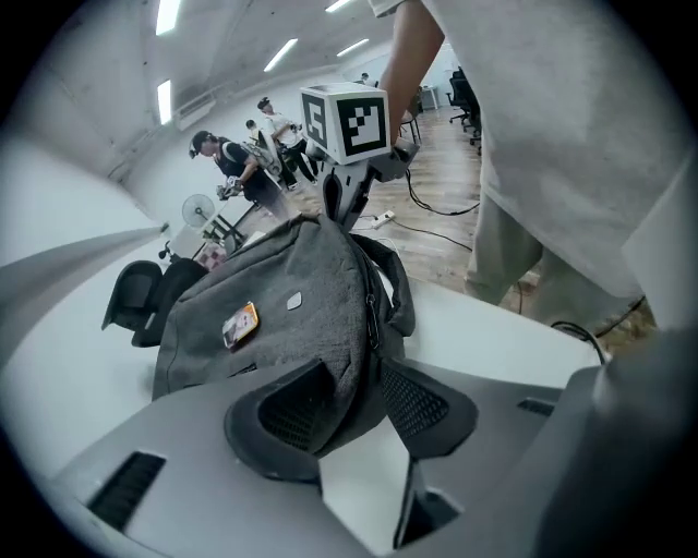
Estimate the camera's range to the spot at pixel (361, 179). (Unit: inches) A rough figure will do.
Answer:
6 inches
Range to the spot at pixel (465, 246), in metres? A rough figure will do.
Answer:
0.95 metres
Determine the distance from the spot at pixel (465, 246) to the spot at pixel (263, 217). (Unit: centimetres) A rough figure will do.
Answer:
346 centimetres
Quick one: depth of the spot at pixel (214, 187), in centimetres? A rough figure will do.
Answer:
295 centimetres
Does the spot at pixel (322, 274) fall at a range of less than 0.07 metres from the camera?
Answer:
no
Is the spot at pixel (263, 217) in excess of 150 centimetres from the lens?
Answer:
yes
